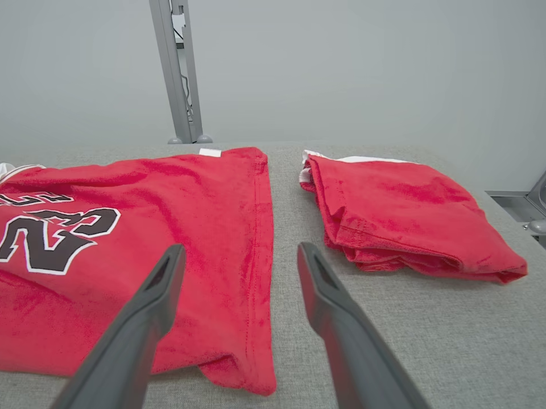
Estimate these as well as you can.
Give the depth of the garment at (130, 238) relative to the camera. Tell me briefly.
Around 205 millimetres.
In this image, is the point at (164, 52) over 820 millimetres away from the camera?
no
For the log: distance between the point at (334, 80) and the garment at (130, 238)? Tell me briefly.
Around 594 millimetres, point to point.
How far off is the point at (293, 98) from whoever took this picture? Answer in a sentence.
I'd estimate 671 millimetres.
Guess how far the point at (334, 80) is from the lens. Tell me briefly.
Depth: 658 millimetres.
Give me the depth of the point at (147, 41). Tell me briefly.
About 557 millimetres from the camera.
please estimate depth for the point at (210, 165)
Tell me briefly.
307 millimetres or so.
